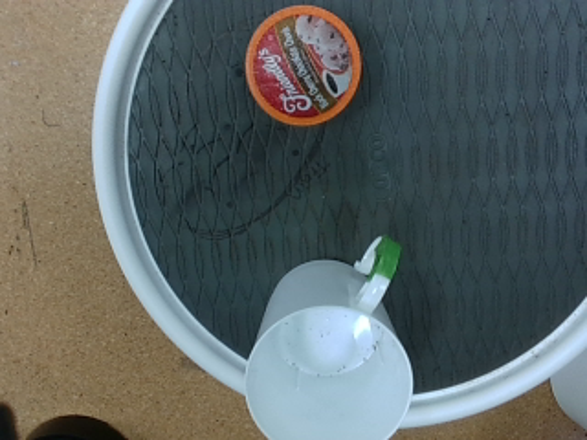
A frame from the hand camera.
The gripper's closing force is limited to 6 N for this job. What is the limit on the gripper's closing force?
6 N

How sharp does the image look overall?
Slightly soft, low resolution

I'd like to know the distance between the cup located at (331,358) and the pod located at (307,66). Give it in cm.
Looks like 16.1 cm.

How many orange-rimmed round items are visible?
There is one orange-rimmed round item.

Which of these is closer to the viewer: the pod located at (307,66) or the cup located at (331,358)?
the pod

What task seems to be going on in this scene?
Handling a coffee pod and mug

